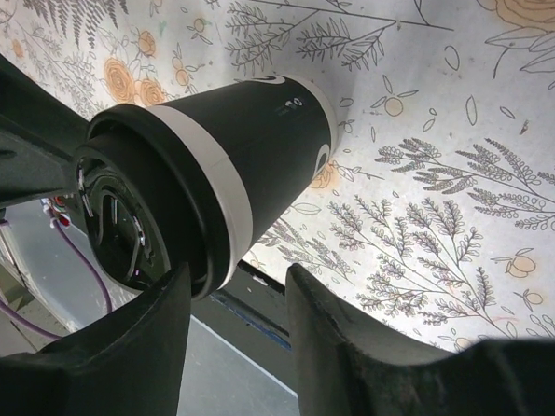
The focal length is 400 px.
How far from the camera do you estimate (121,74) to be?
1.054ft

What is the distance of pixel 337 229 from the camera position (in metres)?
0.266

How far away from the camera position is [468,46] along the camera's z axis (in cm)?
17.6

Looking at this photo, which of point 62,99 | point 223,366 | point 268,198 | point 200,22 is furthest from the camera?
point 223,366

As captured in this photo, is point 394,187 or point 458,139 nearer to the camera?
point 458,139

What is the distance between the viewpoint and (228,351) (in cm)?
43.6

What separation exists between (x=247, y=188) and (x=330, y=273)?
0.151 metres

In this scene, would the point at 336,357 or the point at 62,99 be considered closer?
the point at 336,357

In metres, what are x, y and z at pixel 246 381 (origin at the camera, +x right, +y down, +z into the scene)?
(-0.035, 0.196, 0.446)

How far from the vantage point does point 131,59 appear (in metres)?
0.305

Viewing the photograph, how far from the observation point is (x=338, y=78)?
0.709ft

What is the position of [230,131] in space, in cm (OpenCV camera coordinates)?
(-1.9, -3.0, 16.0)

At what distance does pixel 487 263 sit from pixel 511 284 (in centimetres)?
1.5

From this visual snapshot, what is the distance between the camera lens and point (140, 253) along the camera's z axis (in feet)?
0.501

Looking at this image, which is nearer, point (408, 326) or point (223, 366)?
point (408, 326)

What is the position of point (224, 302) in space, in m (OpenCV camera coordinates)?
(-0.053, 0.093, 0.391)

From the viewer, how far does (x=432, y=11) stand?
0.583ft

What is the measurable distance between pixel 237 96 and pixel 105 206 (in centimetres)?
7.5

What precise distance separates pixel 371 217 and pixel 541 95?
103 mm

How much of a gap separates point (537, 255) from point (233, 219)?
0.149 metres

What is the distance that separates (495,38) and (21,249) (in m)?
0.909

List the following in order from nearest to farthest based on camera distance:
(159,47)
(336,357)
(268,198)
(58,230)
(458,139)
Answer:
(336,357) < (268,198) < (458,139) < (159,47) < (58,230)

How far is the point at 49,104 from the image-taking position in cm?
19.5
